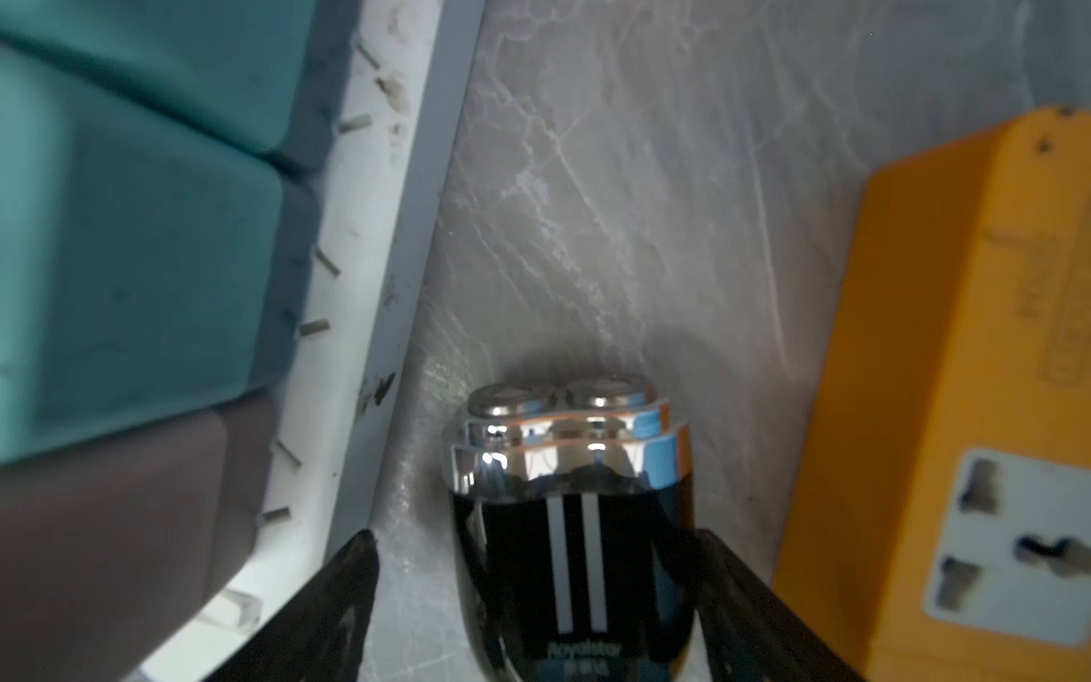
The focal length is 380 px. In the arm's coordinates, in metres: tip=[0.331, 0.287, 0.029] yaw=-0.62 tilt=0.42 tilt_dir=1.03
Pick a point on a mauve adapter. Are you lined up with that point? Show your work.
Mauve adapter: at (118, 520)
Where the gripper would land: (535, 551)
Gap right in the picture: about -0.059 m
Gap up in the picture: about 0.026 m
Picture right, in the arm's axes = (cos(yaw), sin(yaw)) = (cos(-0.62), sin(-0.62)) = (0.814, -0.581)
Picture up, in the arm's axes = (-sin(yaw), cos(yaw)) = (0.581, 0.814)
Move = gap right * picture right + gap up * picture up = -0.059 * (0.814, -0.581) + 0.026 * (0.581, 0.814) = (-0.033, 0.055) m
New position = tip + move = (0.331, 0.287) + (-0.033, 0.055) = (0.298, 0.342) m
Distance to move = sqrt((-0.033)^2 + 0.055^2) = 0.064 m
Lined up (within 0.02 m)? 0.064 >= 0.02, so no
